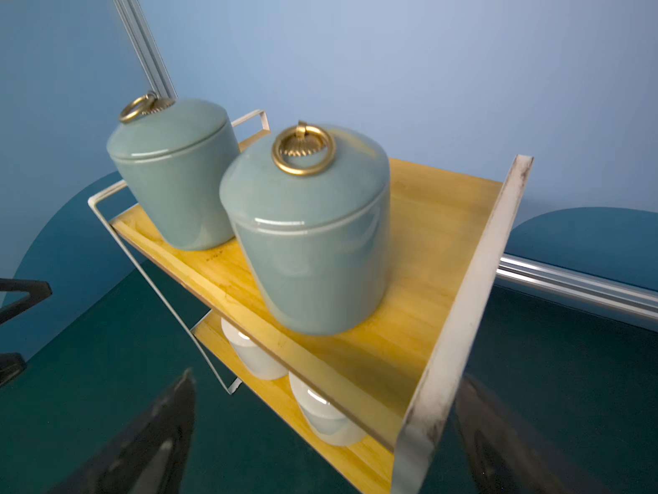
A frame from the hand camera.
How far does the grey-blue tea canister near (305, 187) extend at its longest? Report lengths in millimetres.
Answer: about 91 mm
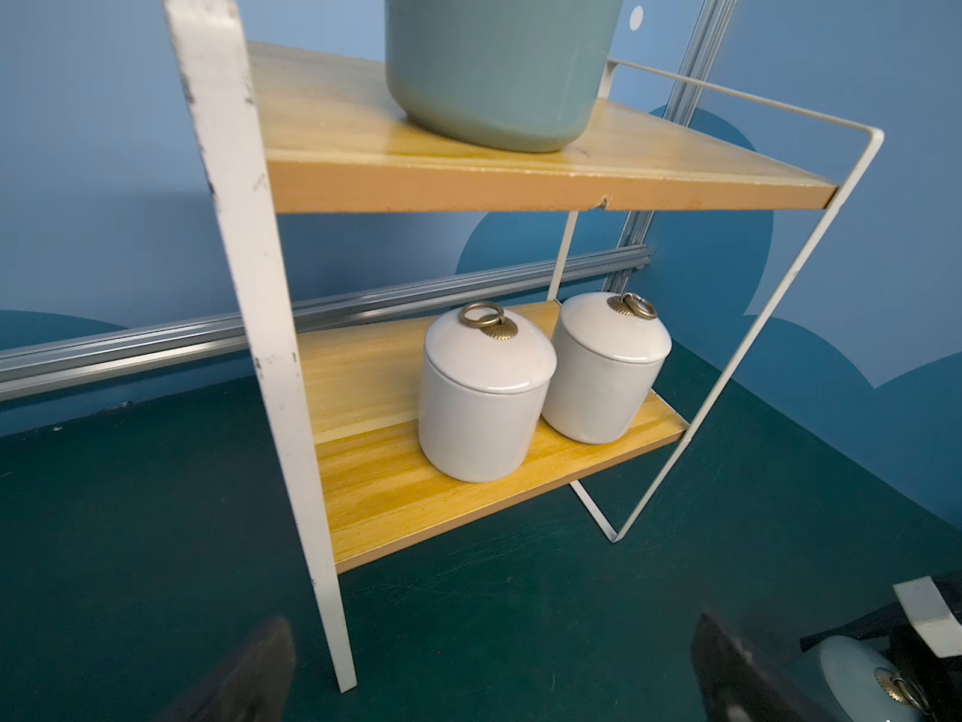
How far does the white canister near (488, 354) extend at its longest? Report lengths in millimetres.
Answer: about 94 mm
